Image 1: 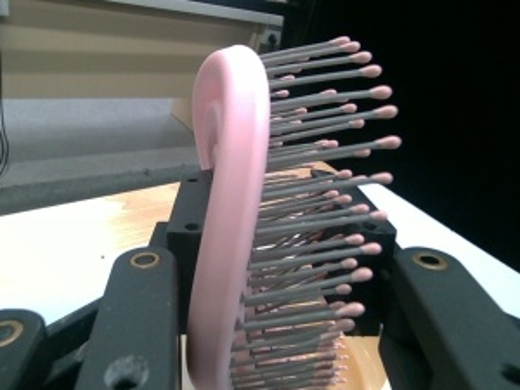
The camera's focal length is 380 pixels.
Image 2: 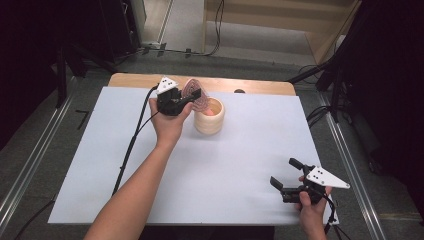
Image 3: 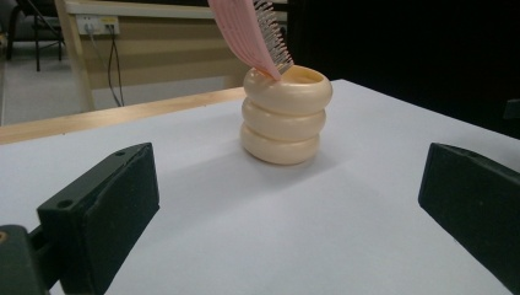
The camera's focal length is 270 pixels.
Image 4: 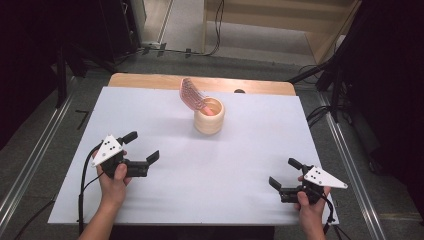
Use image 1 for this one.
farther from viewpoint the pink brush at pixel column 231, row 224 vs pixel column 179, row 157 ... pixel column 179, row 157
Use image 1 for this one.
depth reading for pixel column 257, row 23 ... 5.5 ft
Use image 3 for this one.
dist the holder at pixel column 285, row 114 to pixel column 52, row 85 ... 8.8 ft
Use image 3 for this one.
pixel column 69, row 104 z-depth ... 6.4 ft
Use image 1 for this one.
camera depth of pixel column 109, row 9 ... 4.1 ft
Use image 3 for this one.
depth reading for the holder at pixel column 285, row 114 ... 0.9 ft
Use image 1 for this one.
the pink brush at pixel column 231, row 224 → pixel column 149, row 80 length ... 5.2 ft
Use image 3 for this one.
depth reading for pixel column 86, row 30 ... 4.1 ft
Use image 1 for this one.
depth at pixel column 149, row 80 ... 4.9 ft
